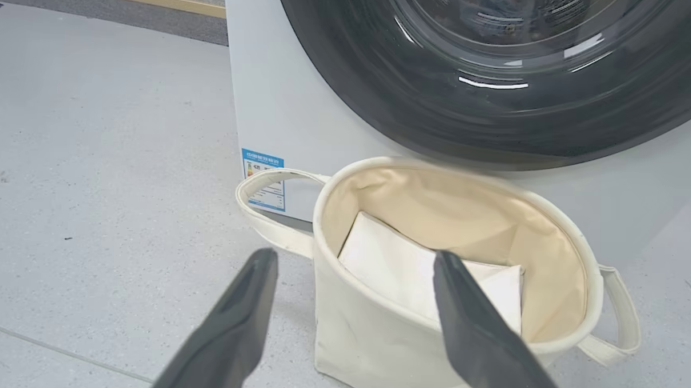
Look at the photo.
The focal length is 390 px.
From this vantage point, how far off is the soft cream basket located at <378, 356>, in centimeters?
The depth is 38 centimeters.

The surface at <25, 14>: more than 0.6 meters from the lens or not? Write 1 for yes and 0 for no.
1

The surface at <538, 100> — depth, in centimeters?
Approximately 41 centimeters.

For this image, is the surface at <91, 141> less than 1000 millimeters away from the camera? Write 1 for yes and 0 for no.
1

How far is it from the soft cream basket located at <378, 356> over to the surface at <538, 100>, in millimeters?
It's about 313 millimeters.

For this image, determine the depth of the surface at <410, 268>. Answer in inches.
Its depth is about 21 inches.

